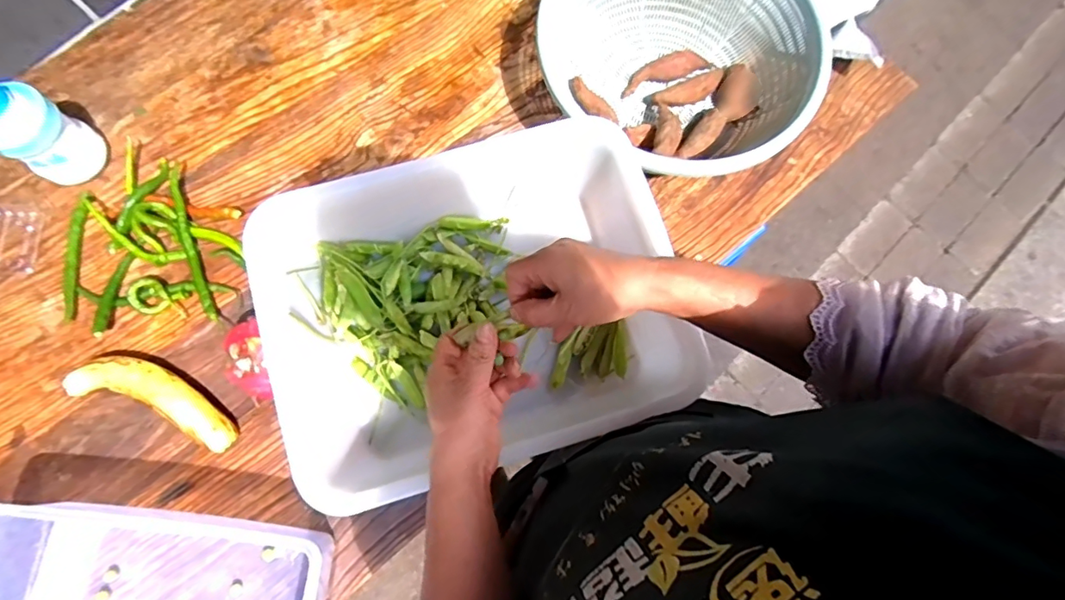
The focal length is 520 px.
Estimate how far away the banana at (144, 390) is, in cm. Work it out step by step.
Edge pixels: (71, 371), (238, 436)
True size ≈ 19.8 cm
Size in pixels = √((238 - 71)² + (436 - 371)²) = 179 px
Distance from the camera = focal length × true size / size in pixels = 520 × 19.8 / 179 = 57.5 cm
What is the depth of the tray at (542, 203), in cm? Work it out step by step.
Edge pixels: (267, 370), (670, 241)
True size ≈ 45.7 cm
Size in pixels = √((670 - 267)² + (370 - 241)²) = 423 px
Distance from the camera = focal length × true size / size in pixels = 520 × 45.7 / 423 = 56.2 cm
